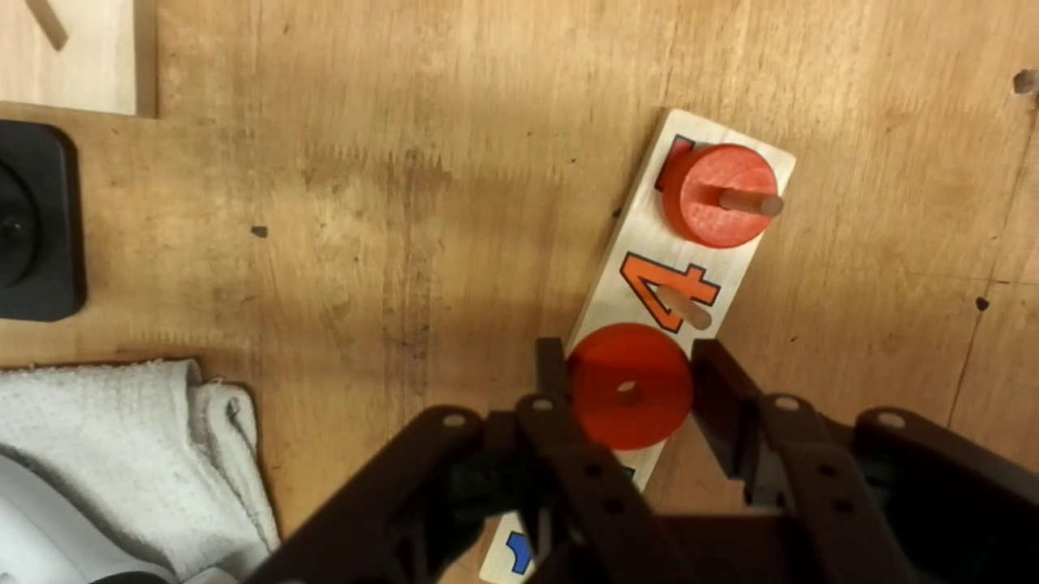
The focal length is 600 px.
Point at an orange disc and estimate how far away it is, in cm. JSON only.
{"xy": [629, 374], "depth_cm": 16.2}
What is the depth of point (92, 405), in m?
0.23
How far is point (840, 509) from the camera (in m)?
0.09
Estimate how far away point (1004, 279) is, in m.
0.25
